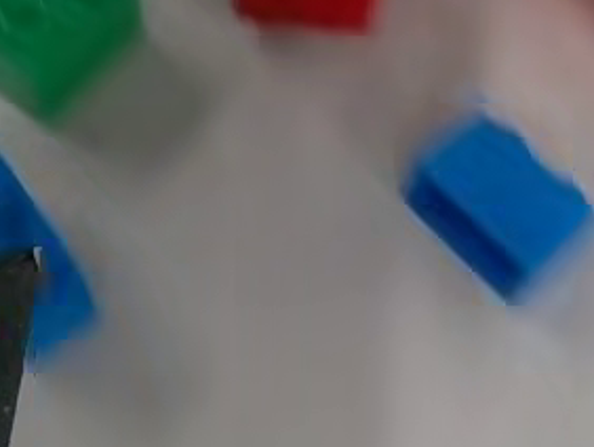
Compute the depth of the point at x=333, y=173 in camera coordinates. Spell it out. Nineteen centimetres
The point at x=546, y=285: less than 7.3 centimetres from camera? No
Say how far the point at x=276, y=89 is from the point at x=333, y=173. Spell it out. Two centimetres
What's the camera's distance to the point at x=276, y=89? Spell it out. Nineteen centimetres
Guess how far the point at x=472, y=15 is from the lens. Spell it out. Twenty-one centimetres
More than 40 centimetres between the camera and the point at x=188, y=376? No
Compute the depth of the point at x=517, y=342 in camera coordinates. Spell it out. Eighteen centimetres
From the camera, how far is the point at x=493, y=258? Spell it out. Seventeen centimetres
